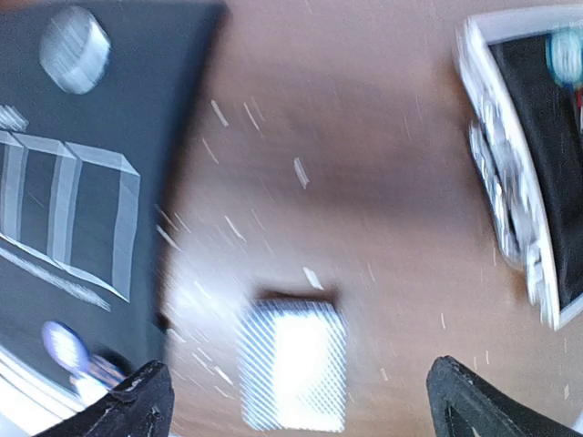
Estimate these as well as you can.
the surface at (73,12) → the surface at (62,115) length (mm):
96
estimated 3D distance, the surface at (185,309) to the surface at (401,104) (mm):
202
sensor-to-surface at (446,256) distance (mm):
193
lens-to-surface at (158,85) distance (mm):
184
